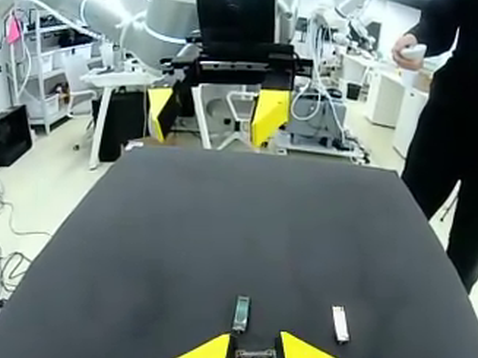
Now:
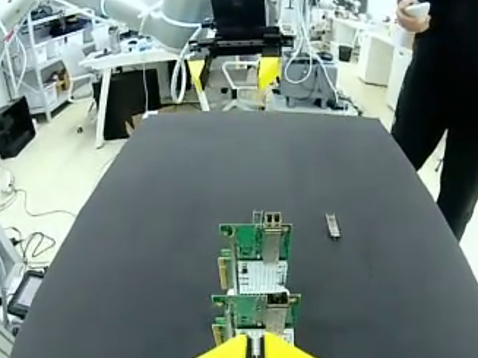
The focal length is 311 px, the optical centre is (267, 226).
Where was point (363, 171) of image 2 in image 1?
[378, 242]
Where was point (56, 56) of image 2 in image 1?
[61, 67]
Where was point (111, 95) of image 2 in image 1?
[110, 115]
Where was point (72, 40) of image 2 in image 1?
[79, 52]
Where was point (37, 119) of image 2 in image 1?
[35, 130]
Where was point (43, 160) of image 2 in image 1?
[35, 174]
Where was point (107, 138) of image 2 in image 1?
[102, 159]
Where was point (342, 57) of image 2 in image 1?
[351, 95]
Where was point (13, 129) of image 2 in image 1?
[9, 138]
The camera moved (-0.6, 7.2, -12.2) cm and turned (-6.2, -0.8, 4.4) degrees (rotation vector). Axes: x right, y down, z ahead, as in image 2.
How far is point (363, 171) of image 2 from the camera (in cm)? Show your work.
Match in image 1: (378, 242)
Lens distortion: too large to triangulate
Estimated depth: about 60.6 cm
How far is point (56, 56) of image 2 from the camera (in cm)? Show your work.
Match in image 1: (61, 67)
Lens distortion: too large to triangulate
Estimated depth: about 277.2 cm
